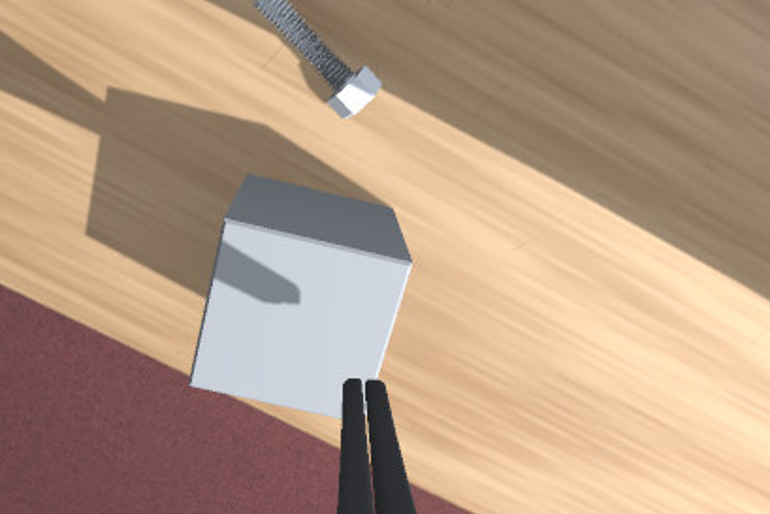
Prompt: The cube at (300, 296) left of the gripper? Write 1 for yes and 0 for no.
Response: 1

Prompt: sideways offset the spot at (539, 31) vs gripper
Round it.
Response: 5 centimetres right

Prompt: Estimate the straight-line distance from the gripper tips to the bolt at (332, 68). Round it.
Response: 8 centimetres

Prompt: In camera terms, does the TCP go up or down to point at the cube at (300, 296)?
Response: Up

